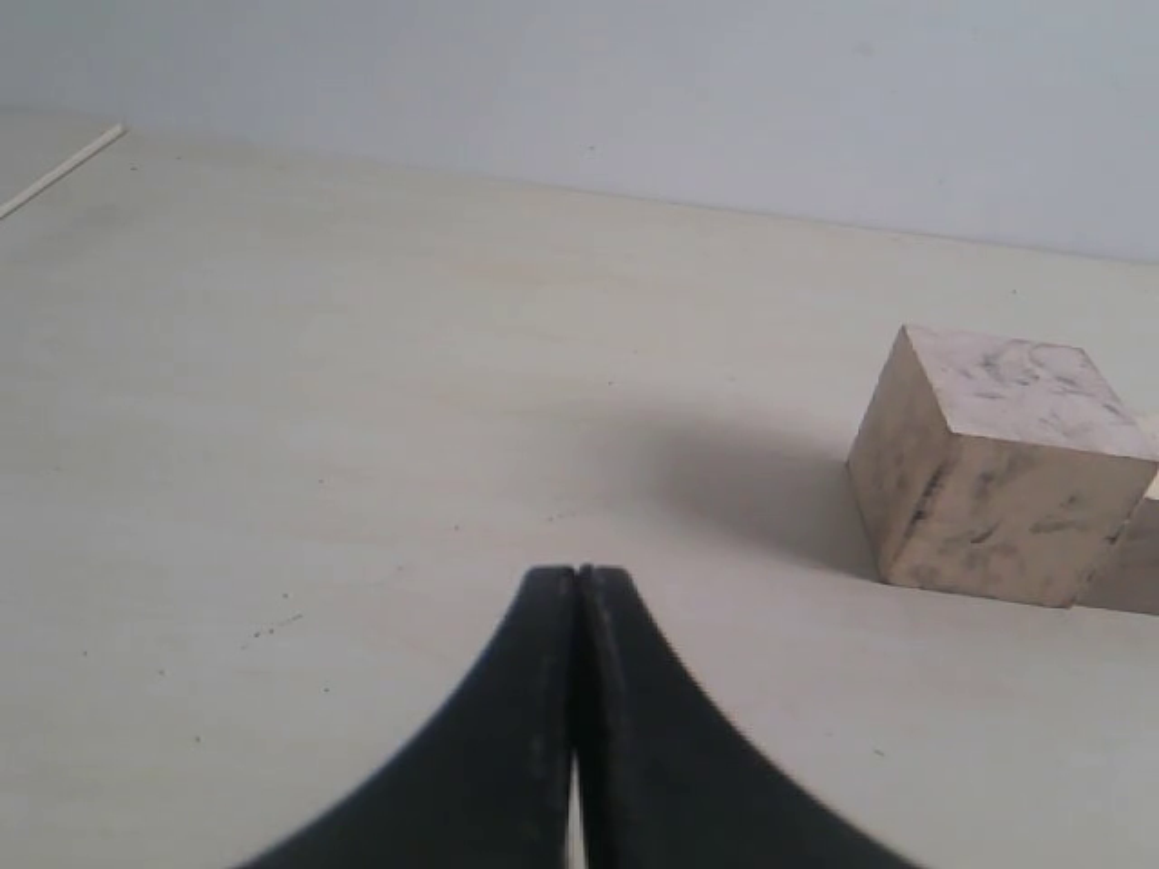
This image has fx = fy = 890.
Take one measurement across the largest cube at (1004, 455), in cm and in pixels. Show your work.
Real size ≈ 10.2 cm
Opposite edges: (985, 596), (1020, 341)
Size in the image = sqrt((1020 - 985)^2 + (596 - 341)^2) = 257 px
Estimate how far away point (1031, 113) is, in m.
0.609
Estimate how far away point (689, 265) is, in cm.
58.6
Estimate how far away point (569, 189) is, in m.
0.670
